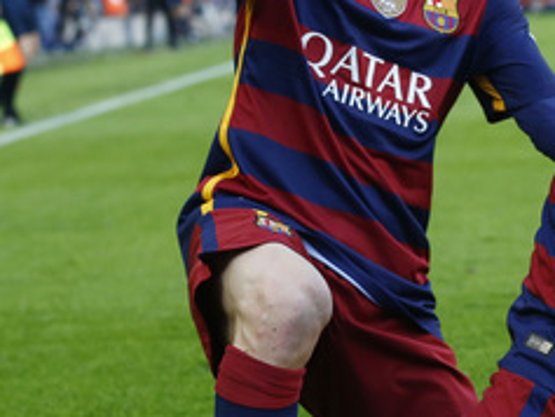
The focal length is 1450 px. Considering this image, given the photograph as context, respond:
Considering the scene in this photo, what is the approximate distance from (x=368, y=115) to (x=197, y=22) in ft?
97.8

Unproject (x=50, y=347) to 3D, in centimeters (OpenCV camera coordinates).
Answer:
(-92, 57, 609)

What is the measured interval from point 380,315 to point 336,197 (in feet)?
0.96

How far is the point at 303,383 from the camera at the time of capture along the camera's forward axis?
3337 millimetres

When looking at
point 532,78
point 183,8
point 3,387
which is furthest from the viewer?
point 183,8

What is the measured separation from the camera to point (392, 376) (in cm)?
338

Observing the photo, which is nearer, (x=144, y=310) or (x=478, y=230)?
(x=144, y=310)

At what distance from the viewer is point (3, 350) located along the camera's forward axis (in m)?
6.10

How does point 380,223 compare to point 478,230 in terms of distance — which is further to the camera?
point 478,230

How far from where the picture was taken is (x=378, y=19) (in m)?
3.46

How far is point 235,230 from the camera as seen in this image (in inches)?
128

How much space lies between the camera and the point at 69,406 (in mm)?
5136

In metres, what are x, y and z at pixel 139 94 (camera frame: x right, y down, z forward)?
(-1.67, -1.38, 18.09)

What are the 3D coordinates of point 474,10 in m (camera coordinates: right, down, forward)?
(0.49, -0.49, 3.58)

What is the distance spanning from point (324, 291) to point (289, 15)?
73cm

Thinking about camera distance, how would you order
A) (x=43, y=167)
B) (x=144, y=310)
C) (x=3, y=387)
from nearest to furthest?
1. (x=3, y=387)
2. (x=144, y=310)
3. (x=43, y=167)

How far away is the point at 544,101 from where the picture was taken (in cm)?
357

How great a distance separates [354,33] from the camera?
3.45m

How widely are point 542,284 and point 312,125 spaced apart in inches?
28.1

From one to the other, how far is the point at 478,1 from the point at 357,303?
0.84m

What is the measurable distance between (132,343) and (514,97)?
9.53 feet

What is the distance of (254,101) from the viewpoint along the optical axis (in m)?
3.47

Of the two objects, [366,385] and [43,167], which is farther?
[43,167]
